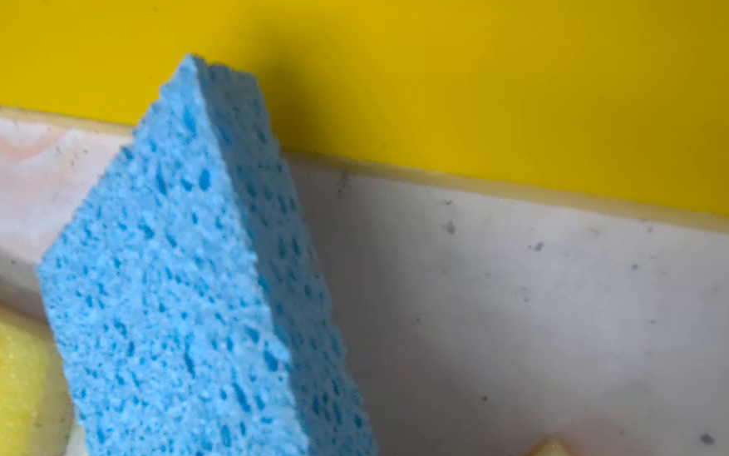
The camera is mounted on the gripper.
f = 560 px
**Question:** Depth estimate for the blue sponge at (212, 420), please. (Unit: centimeters) Format: JSON
**Answer:** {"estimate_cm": 9.4}

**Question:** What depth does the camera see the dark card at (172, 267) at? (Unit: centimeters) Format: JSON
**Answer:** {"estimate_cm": null}

**Question:** Camera distance of the spot at pixel (199, 240)? (Unit: centimeters) Format: JSON
**Answer:** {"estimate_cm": 10.0}

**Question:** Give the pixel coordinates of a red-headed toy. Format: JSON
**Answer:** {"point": null}

